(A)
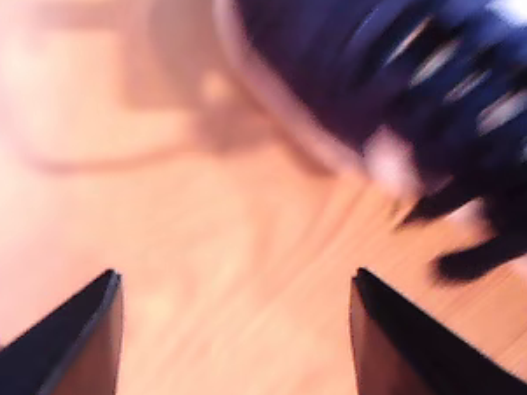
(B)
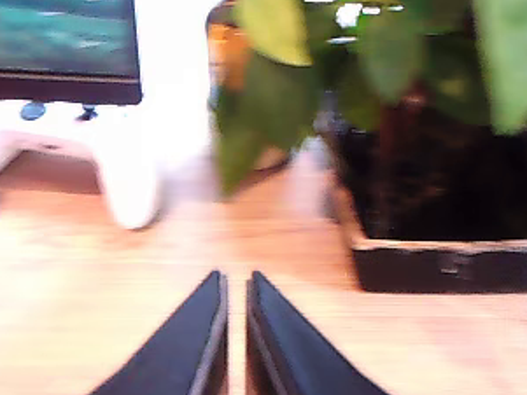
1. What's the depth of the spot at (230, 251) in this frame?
19.5 in
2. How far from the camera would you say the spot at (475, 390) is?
16.6 in
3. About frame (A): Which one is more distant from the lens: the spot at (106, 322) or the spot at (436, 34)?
The spot at (436, 34)
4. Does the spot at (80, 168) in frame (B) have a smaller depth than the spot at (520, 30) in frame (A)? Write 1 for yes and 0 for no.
0
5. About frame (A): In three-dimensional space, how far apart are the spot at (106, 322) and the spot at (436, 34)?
7.2 in
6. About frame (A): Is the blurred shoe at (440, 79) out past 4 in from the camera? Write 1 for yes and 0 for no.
1
